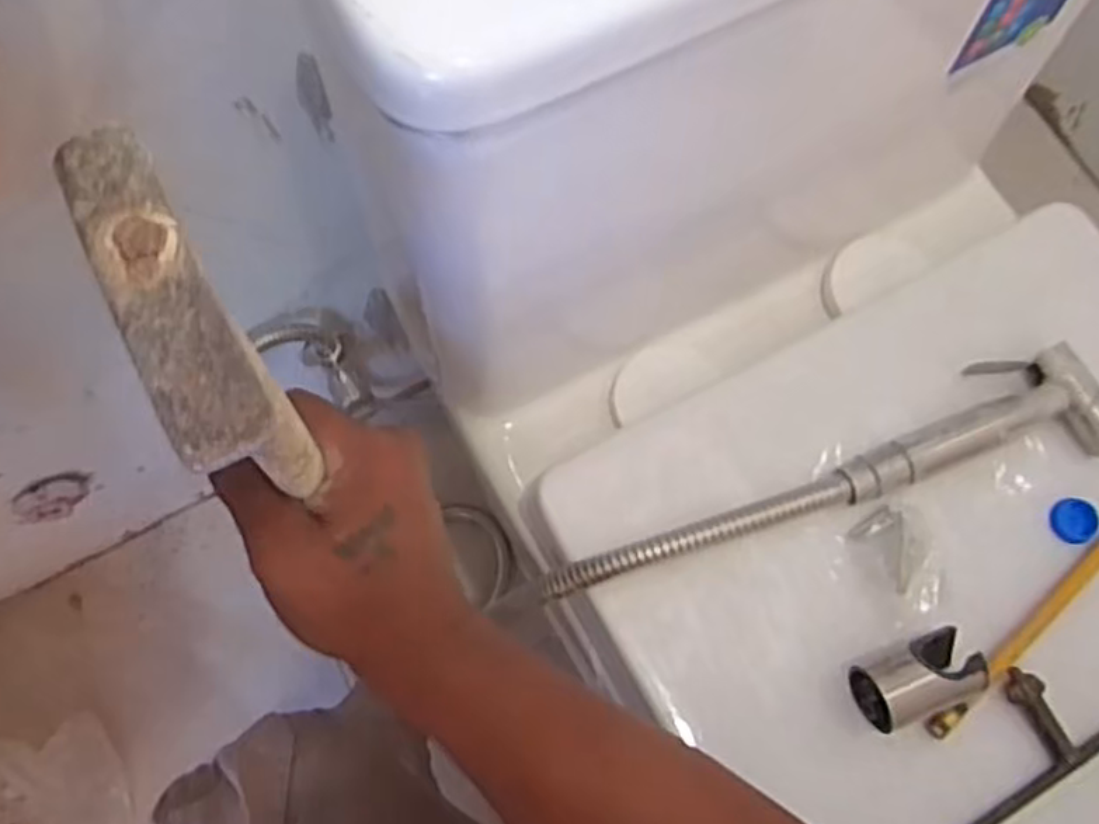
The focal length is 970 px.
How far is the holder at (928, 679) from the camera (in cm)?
43.0
